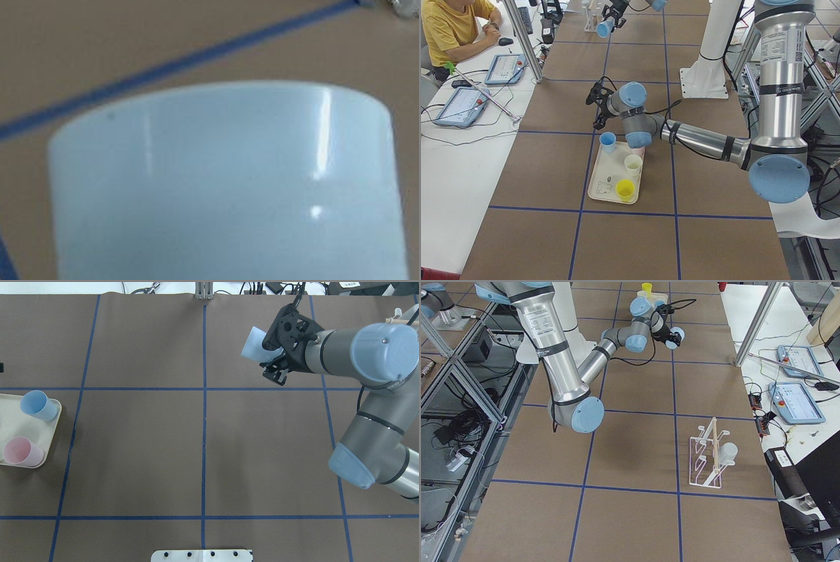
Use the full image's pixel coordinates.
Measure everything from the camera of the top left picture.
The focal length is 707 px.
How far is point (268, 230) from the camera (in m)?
0.15
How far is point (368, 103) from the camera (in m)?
0.18
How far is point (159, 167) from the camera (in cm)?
15.9
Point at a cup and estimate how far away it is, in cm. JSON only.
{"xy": [234, 253], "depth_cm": 15.3}
